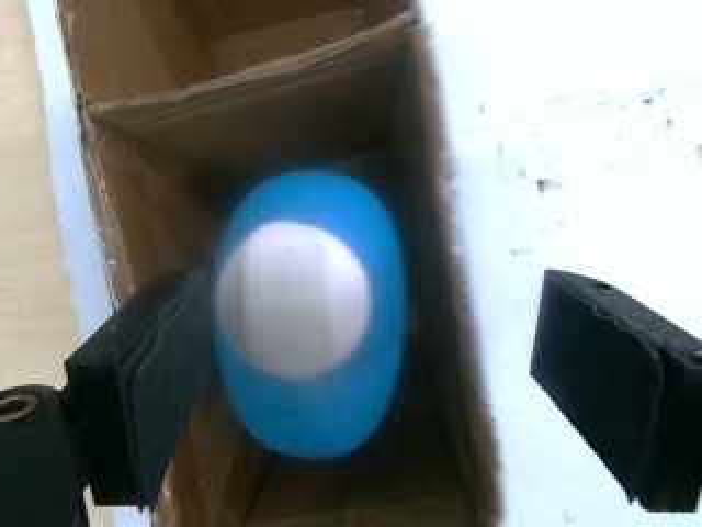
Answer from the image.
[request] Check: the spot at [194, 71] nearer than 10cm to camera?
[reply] Nope.
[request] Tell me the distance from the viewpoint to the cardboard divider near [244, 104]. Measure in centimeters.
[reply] Roughly 14.9cm.
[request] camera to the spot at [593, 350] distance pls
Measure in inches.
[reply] Roughly 3.3in.
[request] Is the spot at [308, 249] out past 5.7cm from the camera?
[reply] Yep.
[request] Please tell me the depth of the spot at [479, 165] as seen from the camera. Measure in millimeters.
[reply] Roughly 288mm.
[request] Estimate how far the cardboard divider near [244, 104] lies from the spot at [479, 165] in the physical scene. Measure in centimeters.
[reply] Roughly 17.8cm.
